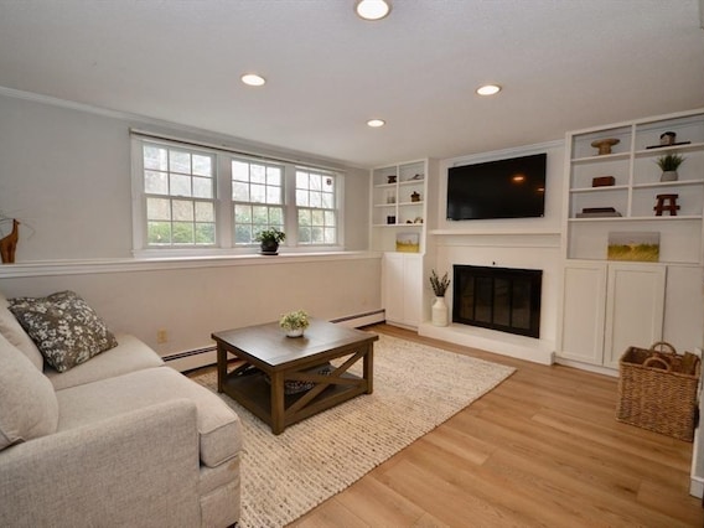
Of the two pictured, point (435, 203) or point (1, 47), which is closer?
point (1, 47)

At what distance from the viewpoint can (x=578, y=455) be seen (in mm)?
2007

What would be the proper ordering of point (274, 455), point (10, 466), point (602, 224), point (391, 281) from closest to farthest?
1. point (10, 466)
2. point (274, 455)
3. point (602, 224)
4. point (391, 281)

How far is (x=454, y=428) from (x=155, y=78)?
2966mm

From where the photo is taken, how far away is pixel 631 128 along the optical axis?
3.07 metres

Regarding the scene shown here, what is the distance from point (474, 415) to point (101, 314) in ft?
9.51

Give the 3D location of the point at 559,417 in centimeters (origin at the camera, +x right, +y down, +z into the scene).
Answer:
(144, 106, 244)

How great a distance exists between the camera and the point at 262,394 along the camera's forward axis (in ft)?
8.15

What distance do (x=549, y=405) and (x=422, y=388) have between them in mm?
933

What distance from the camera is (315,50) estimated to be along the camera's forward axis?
1.89 meters

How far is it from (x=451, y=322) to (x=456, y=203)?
1.53 meters

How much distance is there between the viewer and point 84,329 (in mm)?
2142

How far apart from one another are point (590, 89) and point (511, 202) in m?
1.66

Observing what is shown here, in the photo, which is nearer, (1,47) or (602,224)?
(1,47)

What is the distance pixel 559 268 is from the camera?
11.4ft

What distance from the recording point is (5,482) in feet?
3.15

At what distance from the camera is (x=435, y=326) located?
436 centimetres

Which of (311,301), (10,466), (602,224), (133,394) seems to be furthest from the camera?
(311,301)

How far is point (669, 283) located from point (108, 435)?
3824 mm

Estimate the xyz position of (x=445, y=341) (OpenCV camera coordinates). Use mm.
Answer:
(1111, 918, 4169)

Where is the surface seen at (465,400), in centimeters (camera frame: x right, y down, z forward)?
(85, 103, 264)

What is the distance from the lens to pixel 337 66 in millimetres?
2065

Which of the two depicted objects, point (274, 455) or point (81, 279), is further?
point (81, 279)
